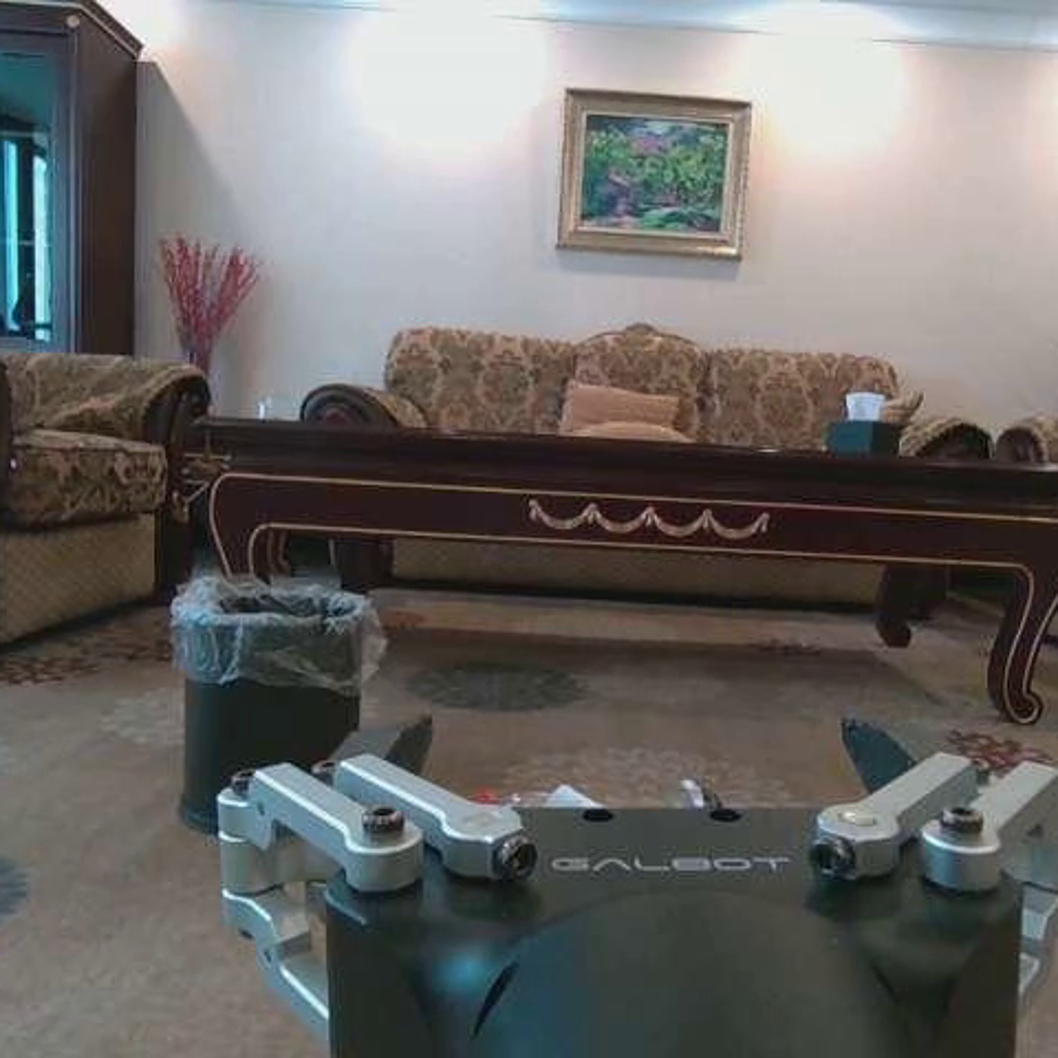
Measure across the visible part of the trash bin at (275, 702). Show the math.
Physical size ~ 20.1 cm
Endpoints: (186, 706), (358, 699)
Apparent size = sqrt((358 - 186)**2 + (706 - 699)**2) = 172 px
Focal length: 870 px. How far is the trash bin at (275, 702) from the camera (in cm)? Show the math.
Distance = focal length * physical size / apparent size = 870 * 20.1 / 172 = 101.7 cm
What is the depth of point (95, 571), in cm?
199.9
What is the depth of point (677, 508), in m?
1.643
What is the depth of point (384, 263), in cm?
368.3
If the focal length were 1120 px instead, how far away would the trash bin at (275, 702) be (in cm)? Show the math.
Distance = focal length * physical size / apparent size = 1120 * 20.1 / 172 = 130.9 cm
